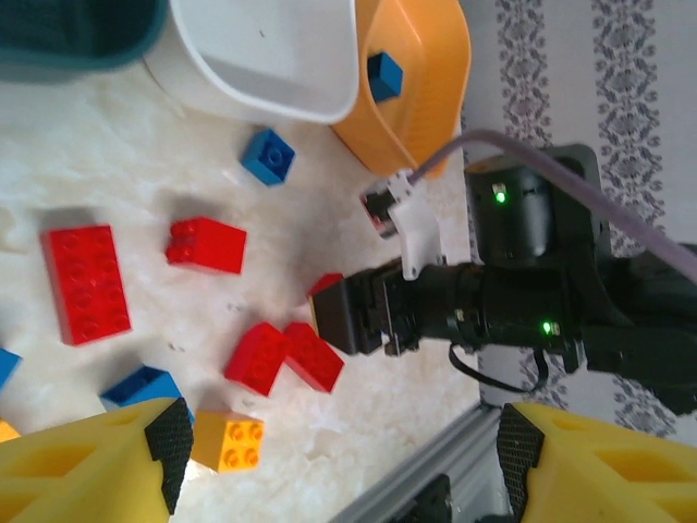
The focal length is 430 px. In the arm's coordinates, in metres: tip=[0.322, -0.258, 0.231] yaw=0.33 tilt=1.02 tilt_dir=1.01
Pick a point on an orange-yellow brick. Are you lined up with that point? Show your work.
Orange-yellow brick: at (229, 438)
Spot straight below the gripper: (31, 354)
Gap right in the picture ~ 0.103 m
Gap up in the picture ~ -0.058 m
Picture right, in the arm's axes = (cos(yaw), sin(yaw)) = (cos(0.33), sin(0.33)) = (0.946, 0.324)
Picture up, in the arm's axes = (-sin(yaw), cos(yaw)) = (-0.324, 0.946)
Move = gap right * picture right + gap up * picture up = 0.103 * (0.946, 0.324) + (-0.058) * (-0.324, 0.946) = (0.116, -0.021) m
New position = tip + move = (0.322, -0.258) + (0.116, -0.021) = (0.438, -0.279) m
Distance to move = sqrt(0.116**2 + (-0.021)**2) = 0.118 m
Lined up (within 0.02 m)? 0.118 >= 0.02, so no
